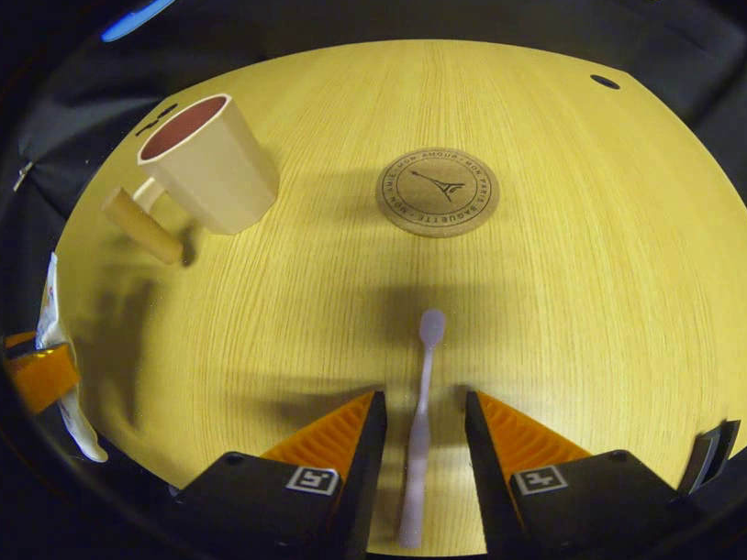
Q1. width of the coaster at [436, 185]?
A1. 9 centimeters

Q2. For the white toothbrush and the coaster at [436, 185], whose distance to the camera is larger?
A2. the coaster

